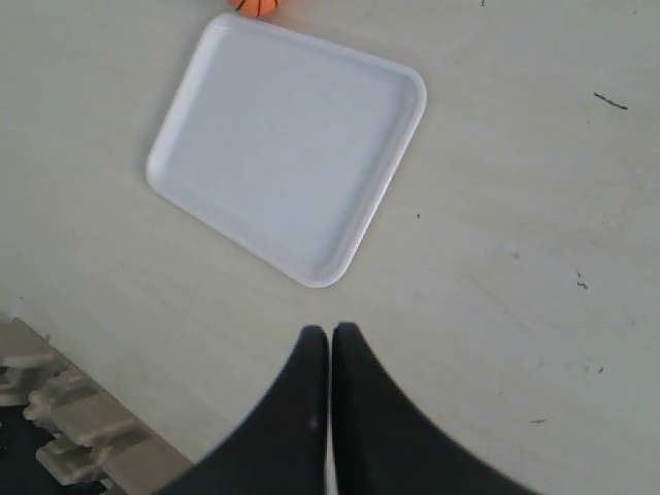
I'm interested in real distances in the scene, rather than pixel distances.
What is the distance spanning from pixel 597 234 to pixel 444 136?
0.128 meters

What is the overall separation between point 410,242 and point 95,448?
1.149 ft

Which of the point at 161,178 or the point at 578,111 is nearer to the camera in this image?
the point at 578,111

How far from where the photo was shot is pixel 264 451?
0.225ft

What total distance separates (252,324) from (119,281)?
0.177 meters

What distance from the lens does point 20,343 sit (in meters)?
0.559

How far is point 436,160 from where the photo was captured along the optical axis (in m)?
0.393

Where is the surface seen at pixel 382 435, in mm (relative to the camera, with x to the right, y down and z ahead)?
(8, 30, 73)

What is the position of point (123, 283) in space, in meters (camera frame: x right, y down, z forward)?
(-0.214, 0.059, 0.532)

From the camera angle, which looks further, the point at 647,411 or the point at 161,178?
the point at 161,178

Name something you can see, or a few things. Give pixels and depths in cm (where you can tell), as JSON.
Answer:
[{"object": "cardboard-like egg carton", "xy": [62, 434], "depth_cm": 50.0}, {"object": "ball", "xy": [254, 5]}]

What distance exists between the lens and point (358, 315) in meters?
0.402

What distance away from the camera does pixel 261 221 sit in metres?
0.462

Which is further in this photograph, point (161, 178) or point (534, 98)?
point (161, 178)

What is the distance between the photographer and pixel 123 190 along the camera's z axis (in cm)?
55.7

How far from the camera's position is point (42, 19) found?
0.696m

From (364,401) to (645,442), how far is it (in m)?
0.299

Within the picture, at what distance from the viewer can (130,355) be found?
0.510 metres
